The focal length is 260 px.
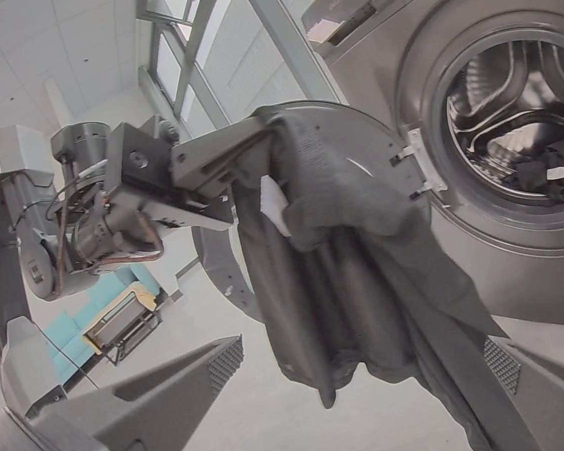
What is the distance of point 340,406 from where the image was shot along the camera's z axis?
0.626 m

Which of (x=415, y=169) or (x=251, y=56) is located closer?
(x=415, y=169)

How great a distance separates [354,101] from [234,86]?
2118 millimetres

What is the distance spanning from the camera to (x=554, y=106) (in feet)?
1.075

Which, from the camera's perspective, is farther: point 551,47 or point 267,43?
point 267,43

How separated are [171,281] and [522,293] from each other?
11.346ft

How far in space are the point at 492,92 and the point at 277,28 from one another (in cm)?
127.4

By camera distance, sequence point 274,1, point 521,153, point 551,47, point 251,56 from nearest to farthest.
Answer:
point 551,47
point 521,153
point 274,1
point 251,56

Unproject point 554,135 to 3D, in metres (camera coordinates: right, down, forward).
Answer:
(0.617, -0.211, 0.361)

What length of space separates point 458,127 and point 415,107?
331 millimetres

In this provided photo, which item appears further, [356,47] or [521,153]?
[521,153]

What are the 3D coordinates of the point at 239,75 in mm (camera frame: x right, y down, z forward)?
(-415, -1257, 2063)

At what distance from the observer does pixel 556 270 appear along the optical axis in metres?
0.299

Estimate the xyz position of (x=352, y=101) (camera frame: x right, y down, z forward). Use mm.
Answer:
(130, -246, 467)

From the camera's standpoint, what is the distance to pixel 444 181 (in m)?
0.414

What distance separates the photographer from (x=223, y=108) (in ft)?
8.726

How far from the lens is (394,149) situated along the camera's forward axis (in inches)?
15.70

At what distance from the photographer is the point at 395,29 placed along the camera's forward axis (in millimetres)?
305

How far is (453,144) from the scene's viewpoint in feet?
1.284

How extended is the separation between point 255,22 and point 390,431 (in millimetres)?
2176

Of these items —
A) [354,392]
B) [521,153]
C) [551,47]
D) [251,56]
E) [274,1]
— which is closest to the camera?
[551,47]

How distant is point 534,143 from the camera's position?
0.420m

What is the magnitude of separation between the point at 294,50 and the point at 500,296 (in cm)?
151.8
